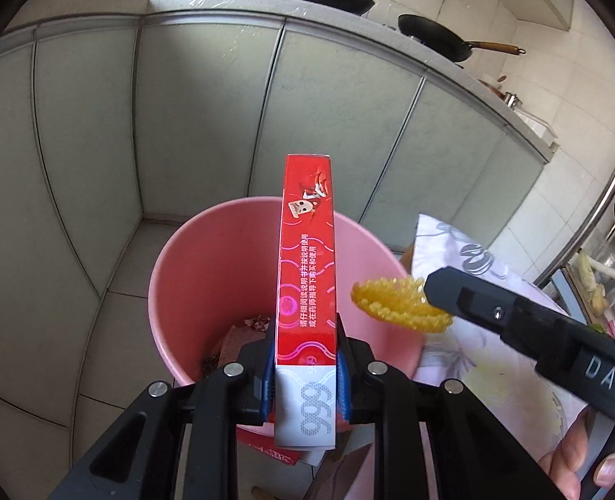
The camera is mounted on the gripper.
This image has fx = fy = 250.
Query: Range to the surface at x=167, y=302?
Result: 0.159 meters
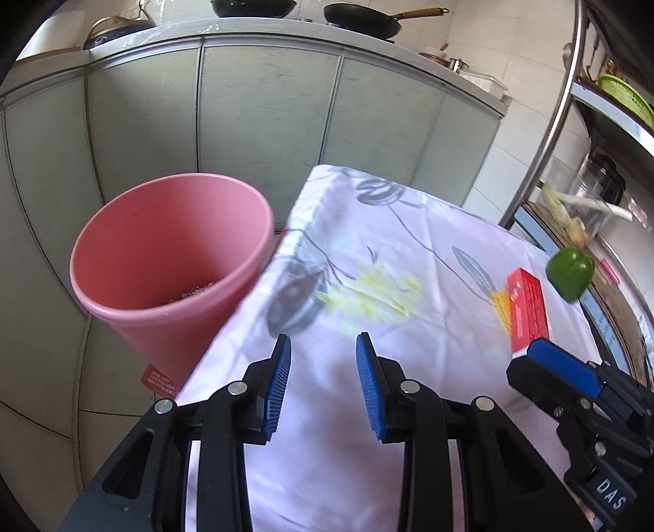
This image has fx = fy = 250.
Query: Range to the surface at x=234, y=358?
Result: 0.138 meters
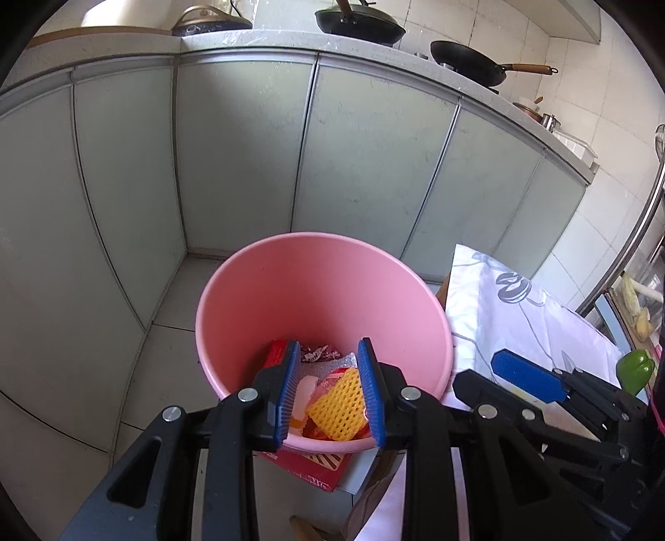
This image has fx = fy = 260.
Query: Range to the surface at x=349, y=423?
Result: 0.219 meters
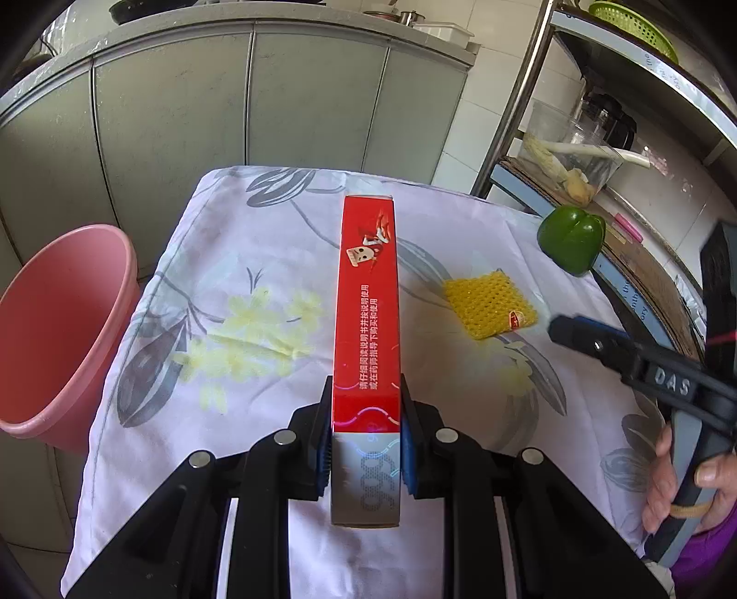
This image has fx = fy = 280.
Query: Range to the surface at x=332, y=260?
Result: 0.224 meters
